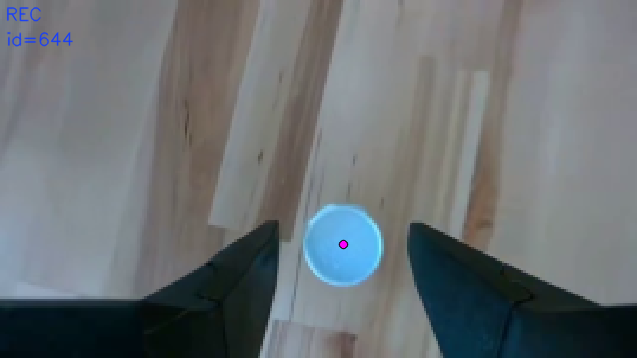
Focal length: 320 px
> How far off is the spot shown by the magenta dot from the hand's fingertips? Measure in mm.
approx. 3mm
